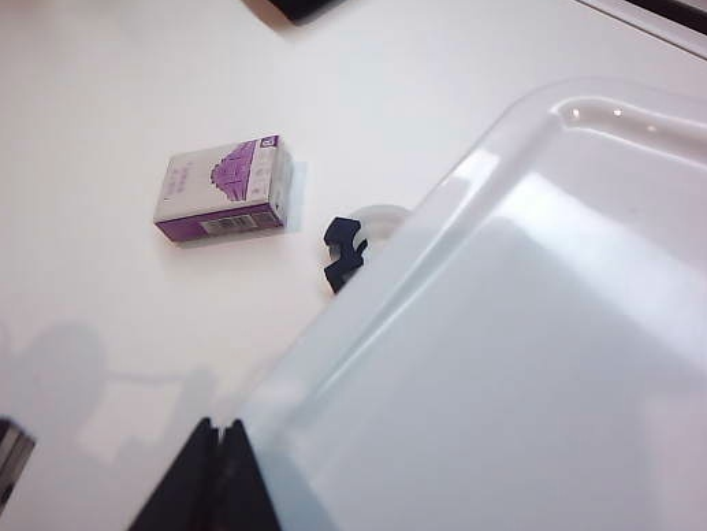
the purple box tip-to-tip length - 7.8 centimetres
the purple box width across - 5.3 centimetres
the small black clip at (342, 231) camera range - 31.4 centimetres
